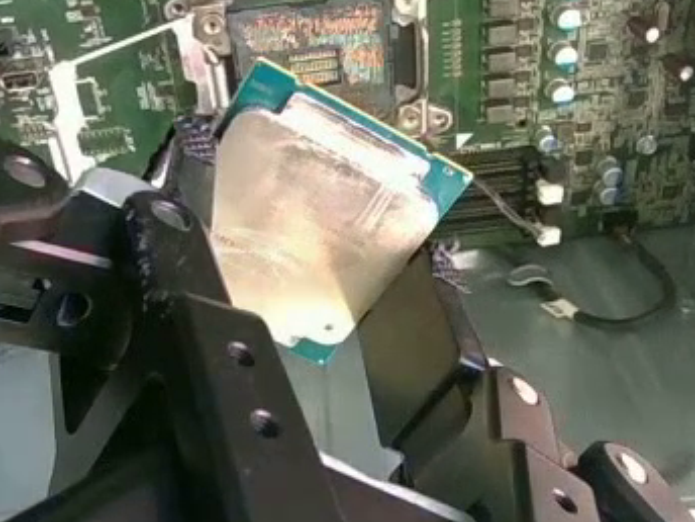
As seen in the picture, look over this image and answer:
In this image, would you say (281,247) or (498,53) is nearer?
(281,247)

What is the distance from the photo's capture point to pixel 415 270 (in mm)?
148

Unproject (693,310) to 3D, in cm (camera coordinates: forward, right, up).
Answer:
(31.4, 12.8, -1.9)

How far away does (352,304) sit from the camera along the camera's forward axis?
0.507ft

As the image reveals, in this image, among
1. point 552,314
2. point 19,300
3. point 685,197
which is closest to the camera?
point 19,300

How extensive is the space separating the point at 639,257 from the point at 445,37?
12.0 cm

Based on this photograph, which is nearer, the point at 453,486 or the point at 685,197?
the point at 453,486

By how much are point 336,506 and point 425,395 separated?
5.6cm

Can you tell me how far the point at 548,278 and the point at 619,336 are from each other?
4.1 cm

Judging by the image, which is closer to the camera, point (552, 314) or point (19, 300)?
point (19, 300)

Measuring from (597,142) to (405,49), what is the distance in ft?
0.293

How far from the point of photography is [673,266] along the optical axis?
339mm

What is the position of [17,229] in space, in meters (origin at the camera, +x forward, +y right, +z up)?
(0.095, -0.040, 0.004)

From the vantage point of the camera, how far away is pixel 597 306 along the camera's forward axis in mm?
325

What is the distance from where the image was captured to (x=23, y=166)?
10.0 centimetres

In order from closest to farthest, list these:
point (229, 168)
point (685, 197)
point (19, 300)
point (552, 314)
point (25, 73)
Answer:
point (19, 300) < point (229, 168) < point (25, 73) < point (552, 314) < point (685, 197)

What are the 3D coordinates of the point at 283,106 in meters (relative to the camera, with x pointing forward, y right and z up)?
(0.138, -0.011, 0.026)

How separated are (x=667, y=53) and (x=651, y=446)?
0.145 m

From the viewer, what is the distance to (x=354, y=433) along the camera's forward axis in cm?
27.7

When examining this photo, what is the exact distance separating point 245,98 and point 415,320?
0.048 m

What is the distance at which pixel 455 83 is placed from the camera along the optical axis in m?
0.313

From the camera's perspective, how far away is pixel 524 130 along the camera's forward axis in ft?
1.072

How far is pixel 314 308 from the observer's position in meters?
0.154
